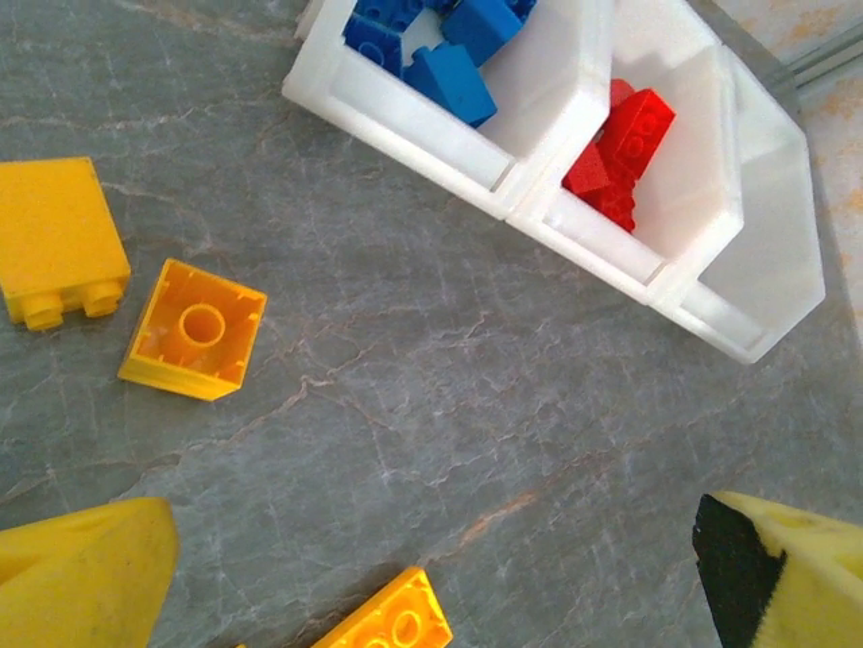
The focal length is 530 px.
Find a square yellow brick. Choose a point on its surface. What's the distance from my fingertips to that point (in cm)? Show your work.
Where the fingertips would meet: at (431, 521), depth ≈ 9.4 cm
Square yellow brick: at (64, 262), depth ≈ 15.1 cm
Ahead = object depth - fingertip depth = 15.1 - 9.4 = 5.7 cm
Right of the fingertips ≈ -10.5 cm
Down from the fingertips ≈ -5.3 cm
Distance = sqrt(ahead^2 + right^2 + down^2) = sqrt(5.7^2 + (-10.5)^2 + (-5.3)^2) = 13.1 cm
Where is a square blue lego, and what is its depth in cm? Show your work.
Location: (445, 73)
Edges: (416, 52), (495, 106)
Span in pixels = sqrt((495 - 416)^2 + (106 - 52)^2) = 96 px
Physical span ≈ 4.8 cm
Distance from the camera = focal length * physical span / span in pixels = 530 * 4.8 / 96 = 26.5 cm
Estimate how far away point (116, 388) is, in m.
0.18
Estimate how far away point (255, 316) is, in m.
0.17
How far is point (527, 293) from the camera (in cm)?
30.5
